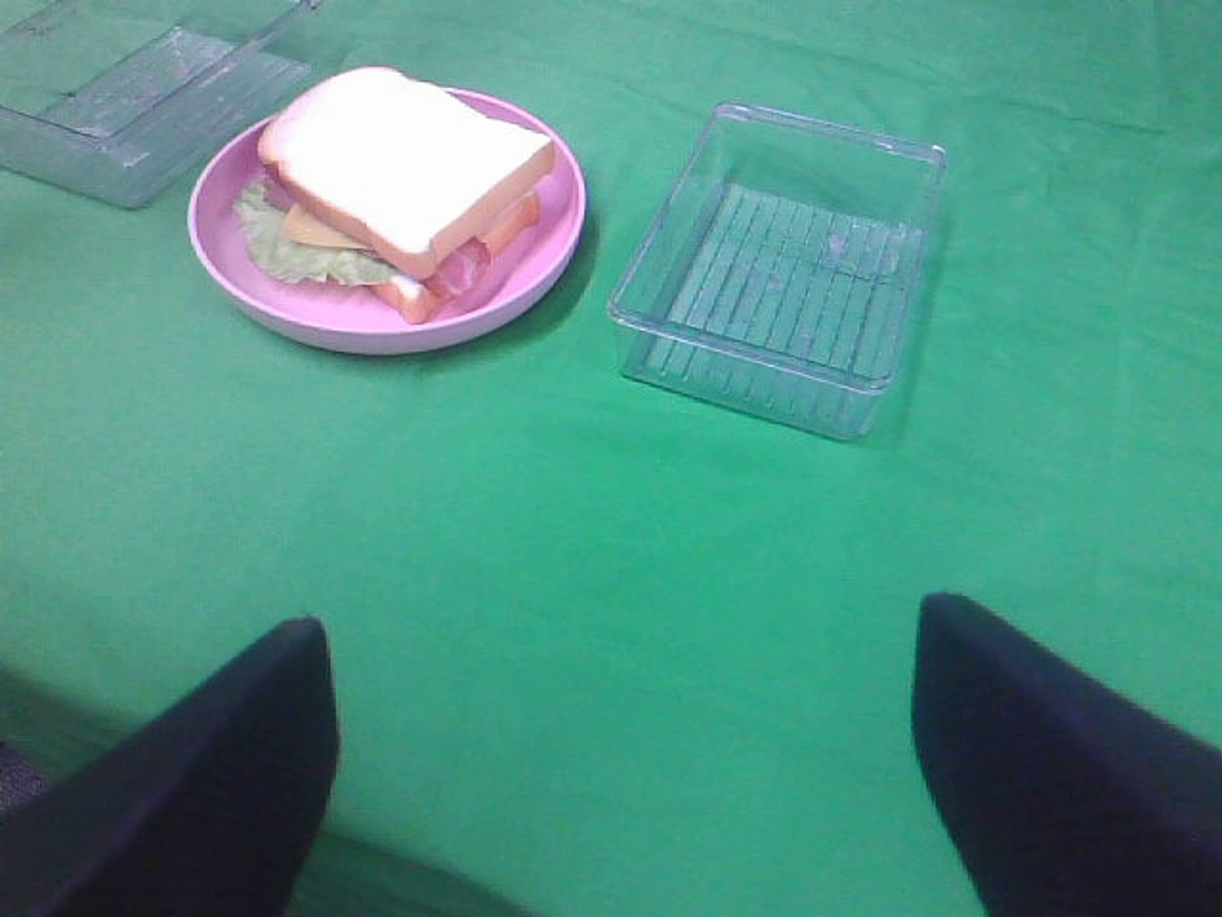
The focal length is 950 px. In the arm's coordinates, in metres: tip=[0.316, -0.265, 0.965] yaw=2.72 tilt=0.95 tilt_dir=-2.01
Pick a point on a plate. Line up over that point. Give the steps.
Plate: at (329, 316)
Going straight down, the gripper lands at: (572, 913)
Offset right in the picture ≈ -0.125 m
Offset up in the picture ≈ 0.269 m
Picture right, in the arm's axes = (cos(yaw), sin(yaw)) = (cos(2.72), sin(2.72)) = (-0.912, 0.409)
Picture up, in the arm's axes = (-sin(yaw), cos(yaw)) = (-0.409, -0.912)
Move = offset right × picture right + offset up × picture up = -0.125 × (-0.912, 0.409) + 0.269 × (-0.409, -0.912) = (0.004, -0.296) m
Goal = tip + move = (0.316, -0.265) + (0.004, -0.296) = (0.320, -0.561) m
Distance to move = √(0.004² + (-0.296)²) = 0.296 m
Lined up already (within 0.02 m)? 0.296 ≥ 0.02, so no
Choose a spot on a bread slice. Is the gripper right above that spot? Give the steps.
Bread slice: at (396, 163)
Going straight down, the gripper lands at: (572, 913)
Offset right in the picture ≈ -0.095 m
Offset up in the picture ≈ 0.341 m
Picture right, in the arm's axes = (cos(yaw), sin(yaw)) = (cos(2.72), sin(2.72)) = (-0.912, 0.409)
Picture up, in the arm's axes = (-sin(yaw), cos(yaw)) = (-0.409, -0.912)
Move = offset right × picture right + offset up × picture up = -0.095 × (-0.912, 0.409) + 0.341 × (-0.409, -0.912) = (-0.053, -0.350) m
Goal = tip + move = (0.316, -0.265) + (-0.053, -0.350) = (0.263, -0.615) m
Distance to move = √((-0.053)² + (-0.350)²) = 0.354 m
Lined up (within 0.02 m)? 0.354 ≥ 0.02, so no
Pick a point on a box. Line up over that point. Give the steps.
Box: at (760, 300)
Going straight down, the gripper lands at: (572, 913)
Offset right in the picture ≈ 0.097 m
Offset up in the picture ≈ 0.294 m
Picture right, in the arm's axes = (cos(yaw), sin(yaw)) = (cos(2.72), sin(2.72)) = (-0.912, 0.409)
Picture up, in the arm's axes = (-sin(yaw), cos(yaw)) = (-0.409, -0.912)
Move = offset right × picture right + offset up × picture up = 0.097 × (-0.912, 0.409) + 0.294 × (-0.409, -0.912) = (-0.209, -0.228) m
Goal = tip + move = (0.316, -0.265) + (-0.209, -0.228) = (0.107, -0.493) m
Distance to move = √((-0.209)² + (-0.228)²) = 0.309 m
Lined up already (within 0.02 m)? 0.309 ≥ 0.02, so no
